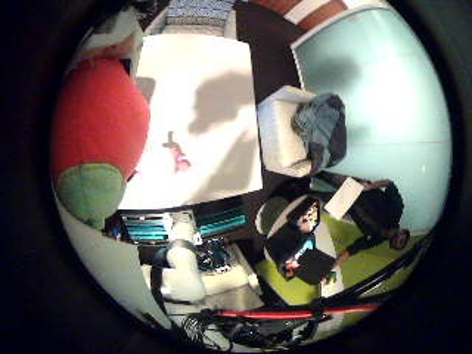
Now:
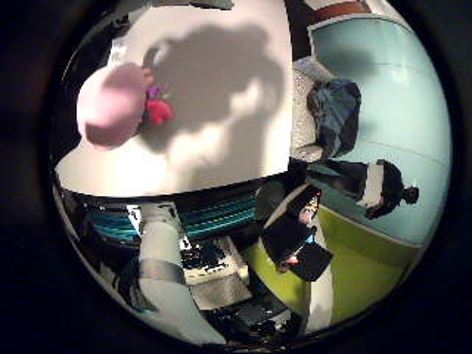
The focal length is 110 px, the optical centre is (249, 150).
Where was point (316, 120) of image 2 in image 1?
[303, 138]
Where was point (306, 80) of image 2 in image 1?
[287, 105]
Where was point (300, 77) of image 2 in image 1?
[281, 104]
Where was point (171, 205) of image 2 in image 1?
[190, 212]
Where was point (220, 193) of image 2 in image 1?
[219, 205]
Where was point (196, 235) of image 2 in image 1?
[207, 233]
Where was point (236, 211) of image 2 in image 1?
[231, 217]
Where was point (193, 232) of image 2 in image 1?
[204, 231]
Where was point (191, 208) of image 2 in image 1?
[202, 215]
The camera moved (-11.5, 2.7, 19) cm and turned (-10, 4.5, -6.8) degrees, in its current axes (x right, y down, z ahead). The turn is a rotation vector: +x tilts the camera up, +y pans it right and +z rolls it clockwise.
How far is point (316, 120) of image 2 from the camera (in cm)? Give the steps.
Match in image 1: (303, 138)
Lens distortion: too large to triangulate
Depth ≈ 92.0 cm
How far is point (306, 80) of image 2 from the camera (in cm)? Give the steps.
Match in image 1: (287, 105)
Lens distortion: too large to triangulate
Depth ≈ 78.5 cm
